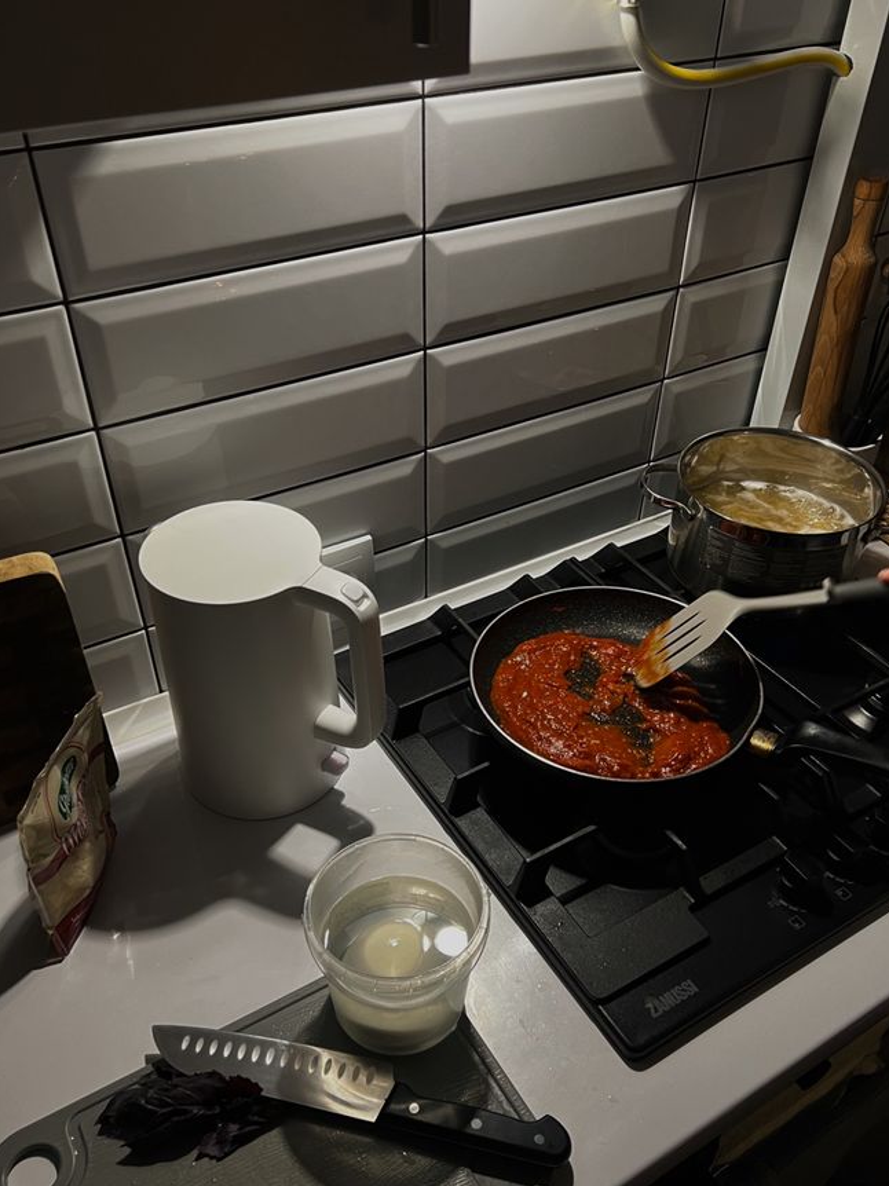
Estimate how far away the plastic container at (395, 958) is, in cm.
74.5
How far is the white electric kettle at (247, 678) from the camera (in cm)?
78.2
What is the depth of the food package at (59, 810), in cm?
74.6
